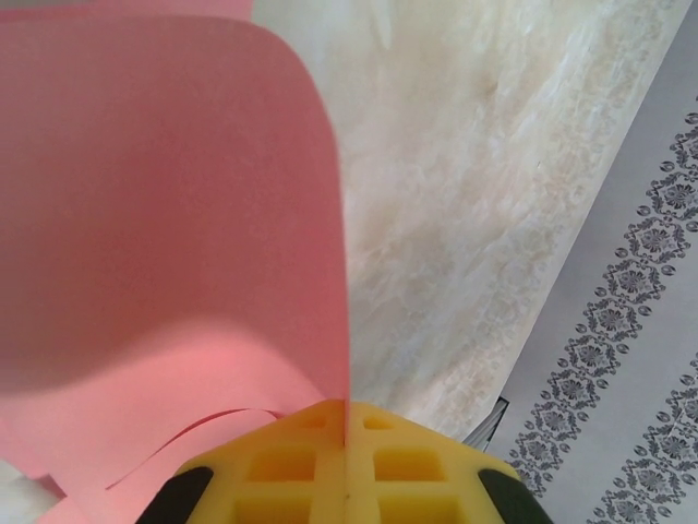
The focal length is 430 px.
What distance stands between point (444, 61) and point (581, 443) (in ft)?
2.215

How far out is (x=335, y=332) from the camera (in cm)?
17.8

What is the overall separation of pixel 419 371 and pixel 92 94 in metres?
0.252

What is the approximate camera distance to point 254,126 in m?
0.105

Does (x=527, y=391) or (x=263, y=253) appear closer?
(x=263, y=253)

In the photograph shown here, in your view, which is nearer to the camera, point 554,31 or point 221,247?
point 221,247

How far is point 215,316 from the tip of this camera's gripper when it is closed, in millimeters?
51

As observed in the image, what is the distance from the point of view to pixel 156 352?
0.369 ft

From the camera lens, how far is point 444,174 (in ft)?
0.626

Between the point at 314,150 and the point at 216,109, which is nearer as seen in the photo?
the point at 216,109

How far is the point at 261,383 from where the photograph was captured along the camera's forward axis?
0.503ft

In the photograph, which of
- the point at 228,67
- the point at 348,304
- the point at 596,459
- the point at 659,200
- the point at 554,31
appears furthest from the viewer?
the point at 596,459

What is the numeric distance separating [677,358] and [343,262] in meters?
0.604

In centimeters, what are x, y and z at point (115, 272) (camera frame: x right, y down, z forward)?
(-5.0, 0.1, 9.4)

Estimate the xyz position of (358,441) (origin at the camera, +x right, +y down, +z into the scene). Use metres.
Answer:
(0.003, 0.029, 0.072)

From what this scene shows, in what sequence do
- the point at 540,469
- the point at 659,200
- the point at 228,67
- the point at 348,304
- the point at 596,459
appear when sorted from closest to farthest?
the point at 228,67 → the point at 348,304 → the point at 659,200 → the point at 596,459 → the point at 540,469

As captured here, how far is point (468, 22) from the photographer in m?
0.155

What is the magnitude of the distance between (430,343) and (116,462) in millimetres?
199

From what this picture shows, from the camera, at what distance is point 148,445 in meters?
0.125

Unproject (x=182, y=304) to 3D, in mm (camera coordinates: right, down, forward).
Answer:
(-42, 10, 112)

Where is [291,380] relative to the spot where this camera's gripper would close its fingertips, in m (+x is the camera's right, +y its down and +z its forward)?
(-0.020, 0.010, 0.074)

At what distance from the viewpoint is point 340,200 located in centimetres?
14.4

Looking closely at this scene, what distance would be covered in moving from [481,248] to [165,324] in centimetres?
21.1

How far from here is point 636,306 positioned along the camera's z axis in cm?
57.7

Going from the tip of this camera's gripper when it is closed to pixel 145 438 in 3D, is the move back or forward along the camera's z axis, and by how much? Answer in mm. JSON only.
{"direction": "forward", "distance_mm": 29}

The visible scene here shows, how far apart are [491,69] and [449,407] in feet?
1.014

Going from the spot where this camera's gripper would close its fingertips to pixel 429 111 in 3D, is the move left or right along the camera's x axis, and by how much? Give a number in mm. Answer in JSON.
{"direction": "right", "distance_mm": 32}
